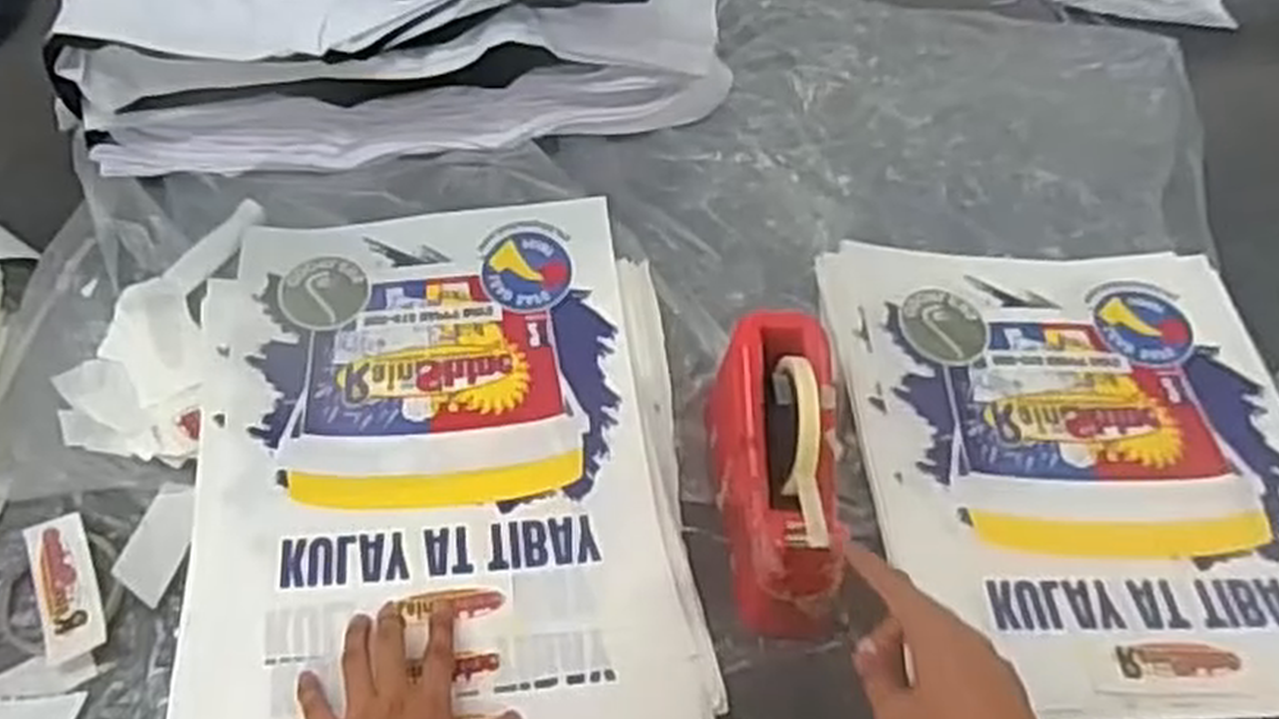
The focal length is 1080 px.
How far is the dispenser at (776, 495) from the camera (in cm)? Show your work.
Opposite edges: (764, 311), (787, 640)
True size ≈ 23.4 cm
Apparent size = √((787 − 764)² + (640 − 311)²) = 330 px
Depth = focal length × true size / apparent size = 1080 × 23.4 / 330 = 76.6 cm
